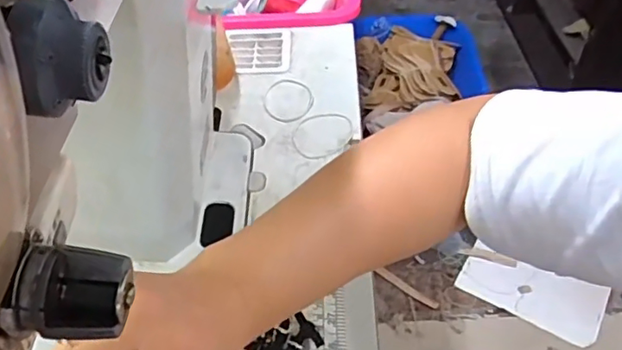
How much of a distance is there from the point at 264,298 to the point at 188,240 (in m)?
0.203

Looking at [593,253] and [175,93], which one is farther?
[175,93]

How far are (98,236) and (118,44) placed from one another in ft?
0.603

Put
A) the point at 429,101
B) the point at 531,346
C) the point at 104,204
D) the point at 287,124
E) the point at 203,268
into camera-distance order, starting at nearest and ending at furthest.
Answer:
the point at 203,268, the point at 104,204, the point at 287,124, the point at 531,346, the point at 429,101

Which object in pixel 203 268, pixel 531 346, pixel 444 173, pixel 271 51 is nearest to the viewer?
pixel 203 268

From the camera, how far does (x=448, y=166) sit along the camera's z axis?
34.1 cm

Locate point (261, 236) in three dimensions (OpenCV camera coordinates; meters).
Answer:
(-0.027, 0.033, 0.310)

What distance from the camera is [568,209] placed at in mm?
293

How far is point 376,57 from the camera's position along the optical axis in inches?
60.51

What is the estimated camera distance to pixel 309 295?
316 mm

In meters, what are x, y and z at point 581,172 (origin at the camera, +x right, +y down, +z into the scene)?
(0.130, -0.001, 0.287)

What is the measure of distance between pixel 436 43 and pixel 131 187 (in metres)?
1.187

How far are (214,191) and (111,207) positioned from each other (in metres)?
0.121

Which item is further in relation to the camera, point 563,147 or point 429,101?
point 429,101

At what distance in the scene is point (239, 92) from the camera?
634 mm

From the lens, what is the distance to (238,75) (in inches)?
25.69

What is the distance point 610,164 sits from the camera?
27.6 cm

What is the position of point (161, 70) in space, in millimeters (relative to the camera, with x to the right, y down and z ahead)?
(-94, -66, 356)

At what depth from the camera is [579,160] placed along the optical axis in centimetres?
28.7

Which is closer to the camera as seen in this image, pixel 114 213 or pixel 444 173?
pixel 444 173

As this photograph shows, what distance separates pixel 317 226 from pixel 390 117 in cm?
109.4

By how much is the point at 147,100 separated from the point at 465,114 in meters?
0.203

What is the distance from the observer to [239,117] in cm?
61.1
